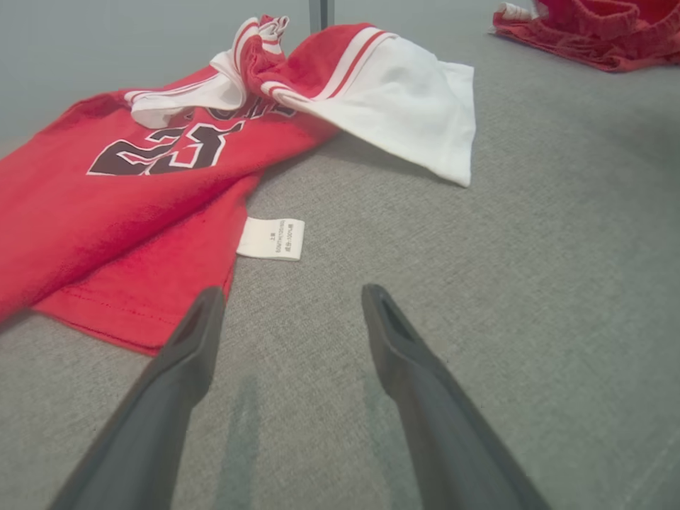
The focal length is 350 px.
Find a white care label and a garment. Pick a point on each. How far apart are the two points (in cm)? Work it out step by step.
White care label: pixel (273, 236), depth ~ 17.5 cm
Garment: pixel (613, 34), depth ~ 27.8 cm
Gap in the image plane ~ 32.6 cm
Depth gap = 27.8 - 17.5 = 10.3 cm
Total distance = sqrt(gap in the image plane**2 + depth gap**2) = sqrt(32.6**2 + 10.3**2) = 34.2 cm
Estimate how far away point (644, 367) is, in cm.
13.9
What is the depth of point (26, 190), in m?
0.210
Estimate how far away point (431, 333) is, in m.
0.143
